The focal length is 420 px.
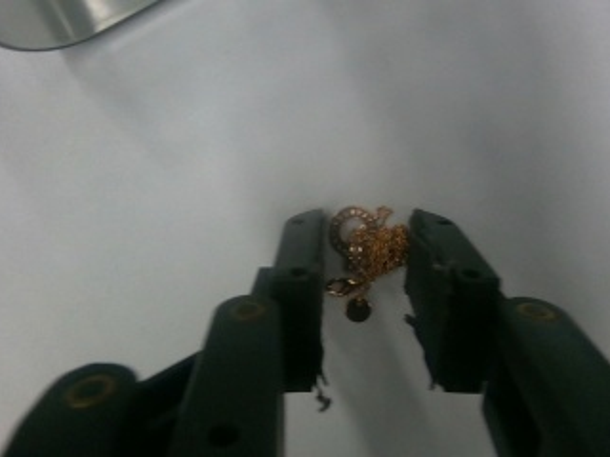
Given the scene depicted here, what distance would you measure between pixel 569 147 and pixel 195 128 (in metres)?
0.096

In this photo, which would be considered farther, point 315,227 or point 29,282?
point 29,282

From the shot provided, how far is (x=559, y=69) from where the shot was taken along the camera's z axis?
101mm

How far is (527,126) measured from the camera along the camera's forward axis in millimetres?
103

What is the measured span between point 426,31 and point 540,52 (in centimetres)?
2.9

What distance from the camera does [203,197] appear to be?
109mm

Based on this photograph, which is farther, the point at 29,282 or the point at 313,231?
the point at 29,282

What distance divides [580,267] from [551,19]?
65mm

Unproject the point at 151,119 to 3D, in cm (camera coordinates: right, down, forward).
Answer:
(-3.8, -2.8, 10.6)

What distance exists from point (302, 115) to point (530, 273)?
2.94 inches

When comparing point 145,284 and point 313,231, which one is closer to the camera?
point 313,231

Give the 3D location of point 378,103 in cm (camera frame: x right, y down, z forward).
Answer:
(1.9, -3.1, 10.3)

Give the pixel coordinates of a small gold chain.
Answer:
[366, 244]

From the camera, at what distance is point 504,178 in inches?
4.16

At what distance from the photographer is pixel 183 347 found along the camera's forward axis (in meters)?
0.117

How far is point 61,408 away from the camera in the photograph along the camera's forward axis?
5.3 cm

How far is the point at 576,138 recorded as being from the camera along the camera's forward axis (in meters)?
0.103

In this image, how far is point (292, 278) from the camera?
7.0 cm
